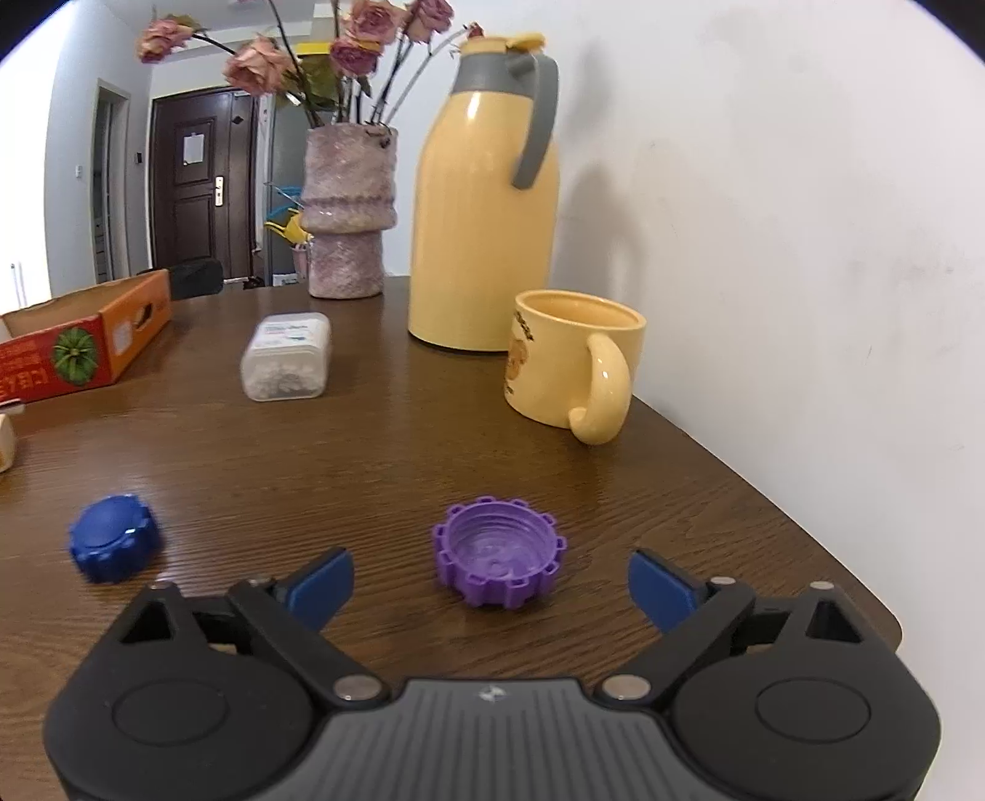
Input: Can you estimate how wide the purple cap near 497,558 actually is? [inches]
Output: The real-world width of the purple cap near 497,558 is close to 2.1 in.
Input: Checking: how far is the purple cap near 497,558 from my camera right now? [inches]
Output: The range from the camera to the purple cap near 497,558 is 7.3 in.
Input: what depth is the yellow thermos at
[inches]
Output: The distance between the lens and the yellow thermos is 14.1 in.
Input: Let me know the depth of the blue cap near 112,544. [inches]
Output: Seen from the camera, the blue cap near 112,544 lies at a depth of 6.1 in.
